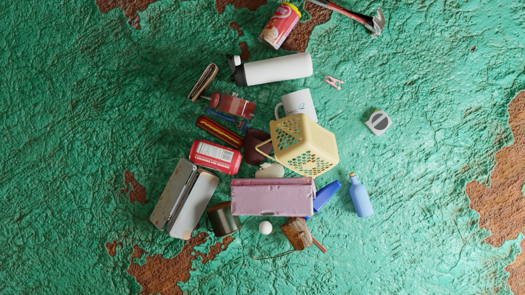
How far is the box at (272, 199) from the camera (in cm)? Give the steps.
Edge pixels: (231, 196), (315, 196)
Real size ~ 23.1 cm
Apparent size = 315 - 231 = 84 px
Focal length ~ 380 px
Depth = focal length * real size / apparent size = 380 * 23.1 / 84 = 104.5 cm
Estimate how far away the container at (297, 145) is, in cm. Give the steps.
Edge pixels: (269, 122), (337, 164)
Real size ~ 21.5 cm
Apparent size = sqrt((337 - 269)**2 + (164 - 122)**2) = 80 px
Depth = focal length * real size / apparent size = 380 * 21.5 / 80 = 102.1 cm
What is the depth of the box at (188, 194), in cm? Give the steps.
Edge pixels: (203, 169), (169, 235)
Real size ~ 22.0 cm
Apparent size = sqrt((203 - 169)**2 + (235 - 169)**2) = 74 px
Depth = focal length * real size / apparent size = 380 * 22.0 / 74 = 113.0 cm
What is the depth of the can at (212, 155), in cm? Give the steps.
Edge pixels: (190, 149), (240, 164)
Real size ~ 14.9 cm
Apparent size = sqrt((240 - 190)**2 + (164 - 149)**2) = 52 px
Depth = focal length * real size / apparent size = 380 * 14.9 / 52 = 108.9 cm
